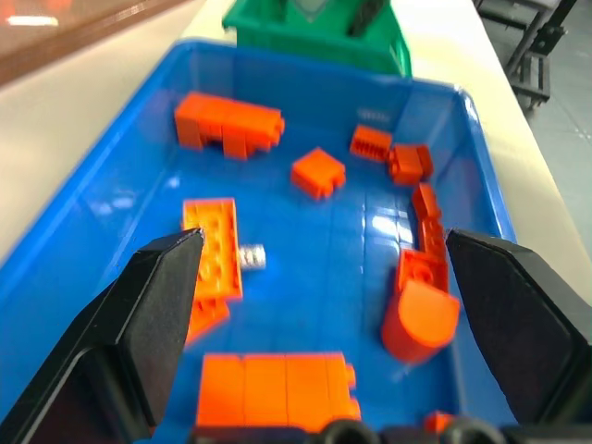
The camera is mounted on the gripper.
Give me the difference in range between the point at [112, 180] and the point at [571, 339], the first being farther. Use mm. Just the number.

143

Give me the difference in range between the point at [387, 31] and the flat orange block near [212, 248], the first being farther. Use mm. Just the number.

168

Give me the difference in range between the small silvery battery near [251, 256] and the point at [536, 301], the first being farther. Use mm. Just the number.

147

